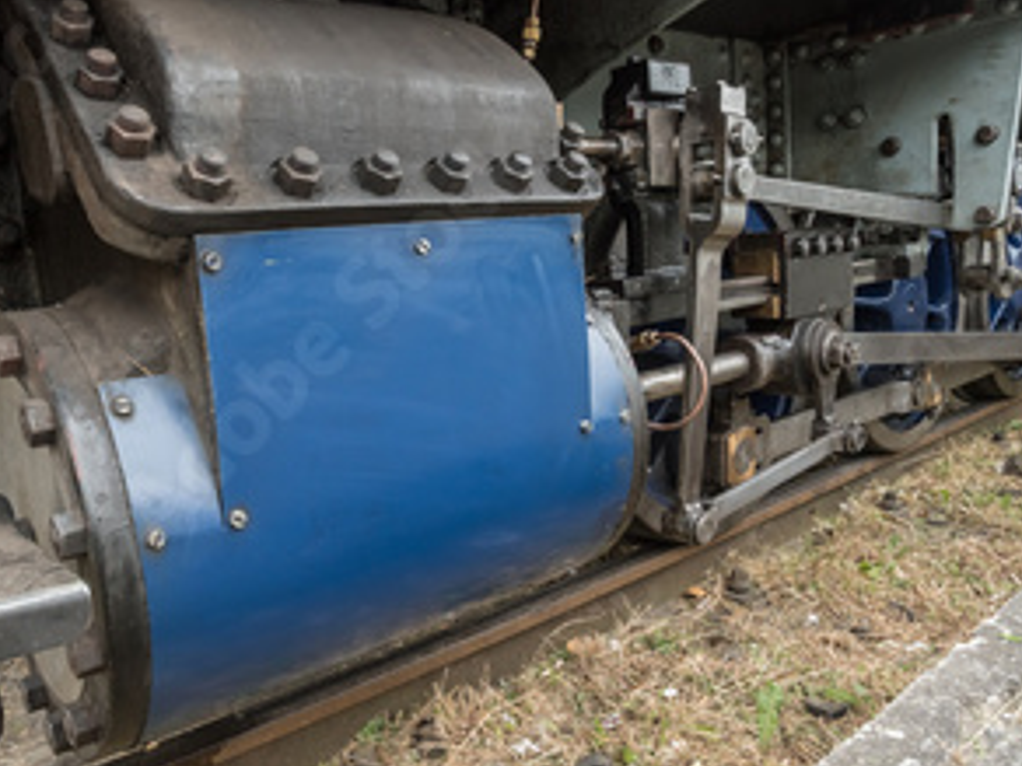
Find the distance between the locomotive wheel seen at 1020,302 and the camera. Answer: Estimated at 154.6 inches.
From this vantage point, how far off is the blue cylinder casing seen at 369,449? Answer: Depth: 55.5 inches.
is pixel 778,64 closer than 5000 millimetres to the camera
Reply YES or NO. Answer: YES
